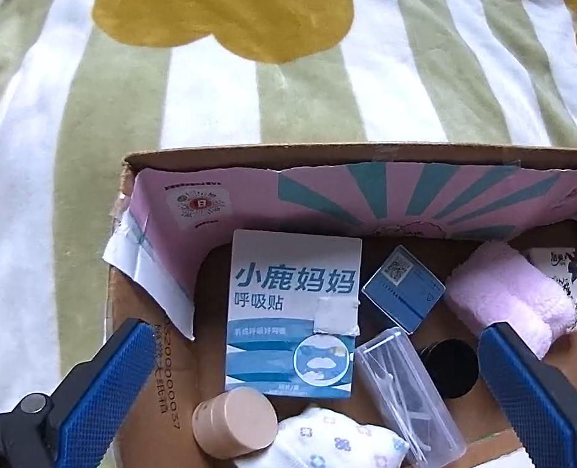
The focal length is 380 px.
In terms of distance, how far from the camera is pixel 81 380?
3.38 inches

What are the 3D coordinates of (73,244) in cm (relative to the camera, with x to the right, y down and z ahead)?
(-13.1, 0.6, 20.8)

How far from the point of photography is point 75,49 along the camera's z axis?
248 mm

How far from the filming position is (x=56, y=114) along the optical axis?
22.8 centimetres

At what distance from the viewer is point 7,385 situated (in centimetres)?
17.7

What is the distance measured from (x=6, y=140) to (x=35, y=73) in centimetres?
6.3

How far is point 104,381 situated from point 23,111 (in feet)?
0.787

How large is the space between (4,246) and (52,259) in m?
0.041

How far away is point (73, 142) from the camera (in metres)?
0.224

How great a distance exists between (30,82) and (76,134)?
0.079 metres

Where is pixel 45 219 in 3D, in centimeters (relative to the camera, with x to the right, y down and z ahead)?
(-15.5, -0.9, 21.0)

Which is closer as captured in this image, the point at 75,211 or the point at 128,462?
the point at 128,462

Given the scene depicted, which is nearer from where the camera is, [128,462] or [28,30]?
[128,462]

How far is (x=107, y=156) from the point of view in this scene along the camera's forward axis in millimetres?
222

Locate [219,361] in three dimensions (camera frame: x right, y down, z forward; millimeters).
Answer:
(-40, 71, 205)

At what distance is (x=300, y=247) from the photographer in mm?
191

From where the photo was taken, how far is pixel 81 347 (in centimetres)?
19.2

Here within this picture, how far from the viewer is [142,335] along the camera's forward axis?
115 mm

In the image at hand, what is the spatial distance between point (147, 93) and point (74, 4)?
152mm

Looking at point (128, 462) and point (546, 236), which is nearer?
point (128, 462)

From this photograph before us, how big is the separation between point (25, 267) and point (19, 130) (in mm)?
101
